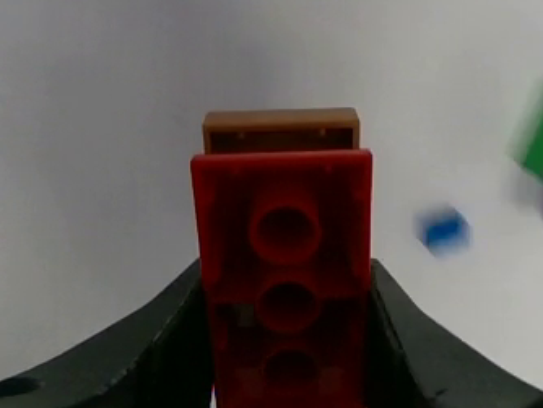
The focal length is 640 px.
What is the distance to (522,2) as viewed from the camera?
0.656ft

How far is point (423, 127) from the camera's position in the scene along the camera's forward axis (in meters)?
0.210

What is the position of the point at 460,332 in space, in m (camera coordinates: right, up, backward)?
(0.083, -0.056, -0.274)

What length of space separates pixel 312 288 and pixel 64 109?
0.087 m

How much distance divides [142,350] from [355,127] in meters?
0.057

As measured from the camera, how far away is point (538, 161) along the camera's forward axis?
226 millimetres

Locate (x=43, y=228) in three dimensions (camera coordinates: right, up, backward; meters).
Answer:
(-0.063, -0.007, -0.180)

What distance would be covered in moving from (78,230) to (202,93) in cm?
5.2

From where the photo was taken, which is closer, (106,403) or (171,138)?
(106,403)

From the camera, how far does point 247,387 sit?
0.424 ft

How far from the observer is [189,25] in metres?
0.166

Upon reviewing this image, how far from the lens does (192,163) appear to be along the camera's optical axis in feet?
0.360

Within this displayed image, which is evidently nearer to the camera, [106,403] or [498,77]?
[106,403]

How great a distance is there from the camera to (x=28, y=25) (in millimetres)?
153

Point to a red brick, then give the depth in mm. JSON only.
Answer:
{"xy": [283, 269], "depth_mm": 119}

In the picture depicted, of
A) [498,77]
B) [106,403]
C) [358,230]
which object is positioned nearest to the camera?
[106,403]

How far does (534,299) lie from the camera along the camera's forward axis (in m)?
0.282

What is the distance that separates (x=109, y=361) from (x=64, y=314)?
4.60 inches
